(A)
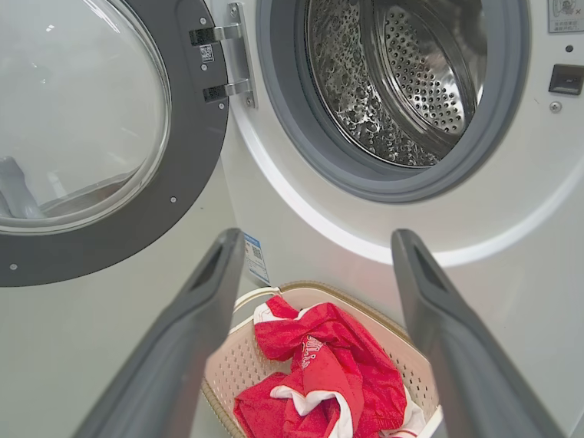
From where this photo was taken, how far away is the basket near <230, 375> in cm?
50.9 cm
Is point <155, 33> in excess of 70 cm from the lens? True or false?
false
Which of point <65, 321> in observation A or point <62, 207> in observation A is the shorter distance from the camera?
point <62, 207> in observation A
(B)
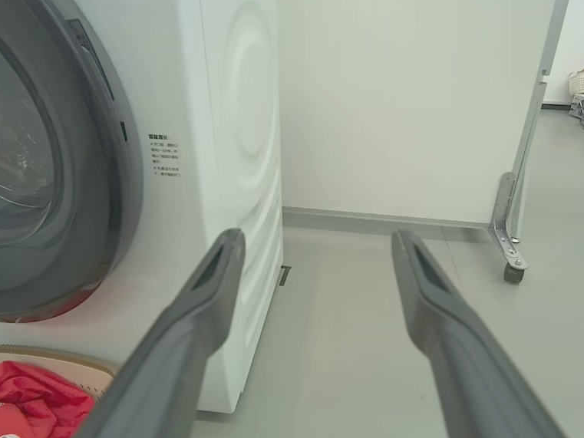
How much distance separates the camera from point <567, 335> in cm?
69.2 cm
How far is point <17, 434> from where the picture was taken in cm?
40.5 cm
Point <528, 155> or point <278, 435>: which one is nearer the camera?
point <278, 435>
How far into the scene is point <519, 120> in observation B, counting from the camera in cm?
83.0 cm
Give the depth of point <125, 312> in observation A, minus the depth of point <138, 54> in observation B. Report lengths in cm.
41.8 cm
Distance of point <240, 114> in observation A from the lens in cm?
53.2 cm
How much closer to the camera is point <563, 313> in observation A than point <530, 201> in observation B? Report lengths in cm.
87.0 cm
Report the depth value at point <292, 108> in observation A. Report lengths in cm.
47.5 cm
